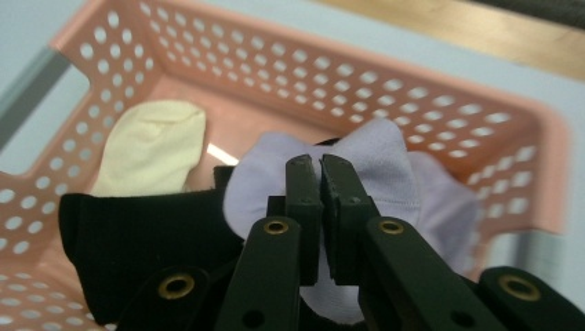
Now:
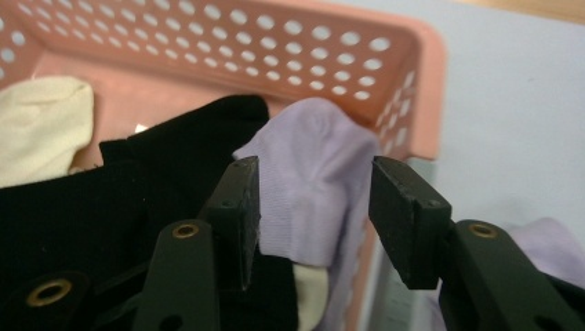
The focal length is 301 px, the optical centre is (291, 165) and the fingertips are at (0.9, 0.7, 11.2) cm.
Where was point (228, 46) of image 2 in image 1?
[327, 91]
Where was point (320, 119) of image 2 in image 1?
[426, 173]
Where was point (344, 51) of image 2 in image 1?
[458, 117]
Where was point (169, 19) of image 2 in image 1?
[277, 62]
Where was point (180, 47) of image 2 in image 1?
[276, 83]
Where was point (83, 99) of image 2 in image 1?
[198, 124]
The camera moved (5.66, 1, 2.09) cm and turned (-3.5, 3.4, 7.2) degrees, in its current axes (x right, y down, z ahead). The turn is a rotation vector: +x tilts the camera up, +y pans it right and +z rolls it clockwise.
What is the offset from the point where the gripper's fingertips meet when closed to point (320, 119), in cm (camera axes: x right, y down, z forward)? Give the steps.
In image 1: (426, 173)
Lens distortion: small
With the camera's turn undone = (426, 173) rotated by (3.5, -3.4, -7.2) degrees = (404, 139)
Shift in x = 404 − 320 = 84 px
Pixels from centre = 404 − 291 = 113 px
Depth = (focal length × move right − pixels from centre × move ahead) / shift = (301 × 5.66 − 113 × 2.09) / 84 = (1703.66 − 236.17) / 84 = 1467.49 / 84 = 17.5 cm
Right of the camera = (x − centre x) × depth / focal length = (320 − 291) × 17.5 / 301 = 1.7 cm
Down from the camera = (y − centre y) × depth / focal length = (119 − 165) × 17.5 / 301 = -2.7 cm
From the fingertips = (right, down, depth) − fingertips = (1.7, -2.7, 17.5) − (0.9, 0.7, 11.2) = (0.8, -3.4, 6.3) cm
Would closing now pinch that exact spot? no
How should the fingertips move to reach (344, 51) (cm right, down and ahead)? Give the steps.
In image 1: (458, 117)
Lens distortion: small
With the camera's turn undone = (458, 117) rotated by (3.5, -3.4, -7.2) degrees = (429, 80)
Shift in x = 429 − 344 = 85 px
Pixels from centre = 429 − 291 = 138 px
Depth = (focal length × move right − pixels from centre × move ahead) / shift = (301 × 5.66 − 138 × 2.09) / 85 = (1703.66 − 288.42) / 85 = 1415.24 / 85 = 16.6 cm
Right of the camera = (x − centre x) × depth / focal length = (344 − 291) × 16.6 / 301 = 2.9 cm
Down from the camera = (y − centre y) × depth / focal length = (51 − 165) × 16.6 / 301 = -6.3 cm
From the fingertips = (right, down, depth) − fingertips = (2.9, -6.3, 16.6) − (0.9, 0.7, 11.2) = (2.0, -7.0, 5.4) cm
Would closing now pinch that exact spot? no
